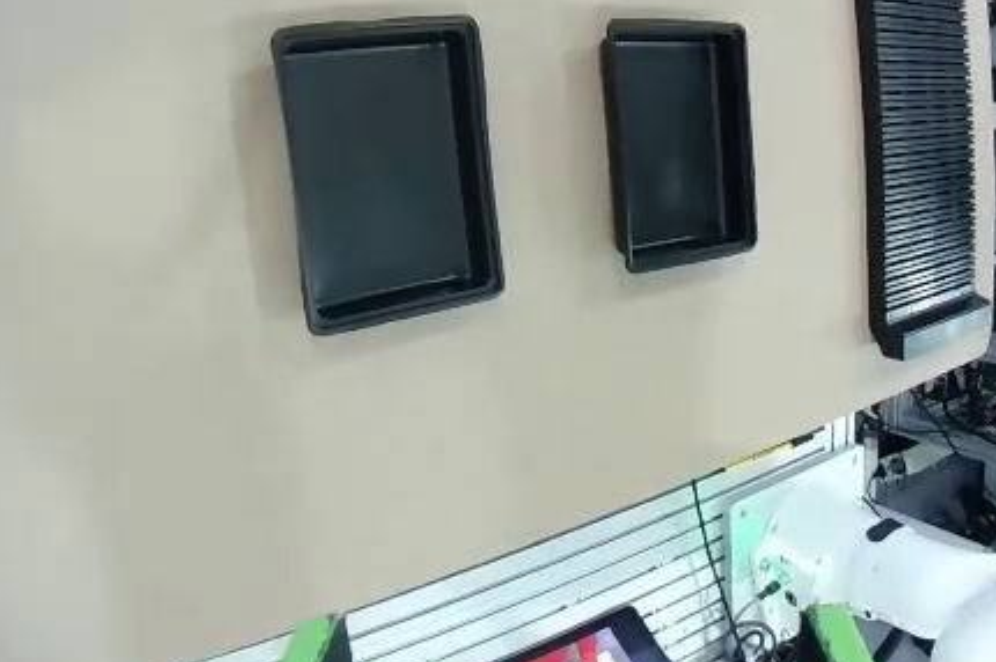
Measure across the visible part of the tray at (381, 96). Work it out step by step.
Actual span ≈ 13.0 cm
Opposite edges: (293, 182), (488, 158)
Apparent span = sqrt((488 - 293)^2 + (182 - 158)^2) = 196 px
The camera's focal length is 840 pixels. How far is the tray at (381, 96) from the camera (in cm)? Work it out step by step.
Depth = focal length * actual span / apparent span = 840 * 13.0 / 196 = 55.7 cm
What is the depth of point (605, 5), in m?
0.593
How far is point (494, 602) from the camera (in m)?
0.823
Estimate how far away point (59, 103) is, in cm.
40.8
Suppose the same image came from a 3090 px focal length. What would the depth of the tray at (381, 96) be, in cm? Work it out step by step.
Depth = focal length * actual span / apparent span = 3090 * 13.0 / 196 = 204.9 cm
